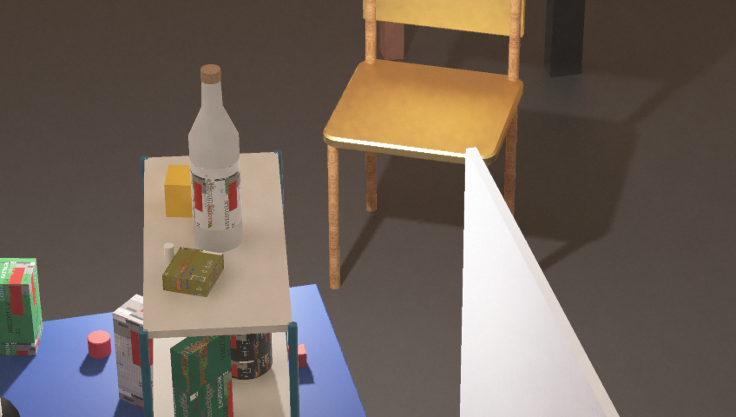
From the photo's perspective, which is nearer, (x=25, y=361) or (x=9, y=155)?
(x=25, y=361)

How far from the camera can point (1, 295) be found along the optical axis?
4.147 meters

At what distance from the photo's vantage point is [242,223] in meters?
3.582

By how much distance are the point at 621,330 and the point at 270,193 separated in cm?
226.5

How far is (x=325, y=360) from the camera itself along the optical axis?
4.202 metres

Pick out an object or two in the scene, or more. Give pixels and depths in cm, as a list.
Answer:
- bottle (214, 170): 343.5 cm
- cylinder (99, 344): 419.2 cm

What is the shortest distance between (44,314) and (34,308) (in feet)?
5.388

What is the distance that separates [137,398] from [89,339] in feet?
0.615

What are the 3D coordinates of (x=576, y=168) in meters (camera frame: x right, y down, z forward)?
(0.584, -0.111, 6.397)

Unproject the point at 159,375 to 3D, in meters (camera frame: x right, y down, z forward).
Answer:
(-0.338, 0.270, 3.698)

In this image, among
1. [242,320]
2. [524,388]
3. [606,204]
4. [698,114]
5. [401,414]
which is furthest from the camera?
[698,114]

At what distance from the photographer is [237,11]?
23.587 feet

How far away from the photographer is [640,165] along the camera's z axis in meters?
6.412

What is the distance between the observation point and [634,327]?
576.1cm

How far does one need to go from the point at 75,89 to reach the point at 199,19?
0.551 meters

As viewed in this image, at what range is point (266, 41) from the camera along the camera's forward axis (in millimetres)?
7027

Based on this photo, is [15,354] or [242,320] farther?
[15,354]

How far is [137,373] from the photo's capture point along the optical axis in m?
4.045
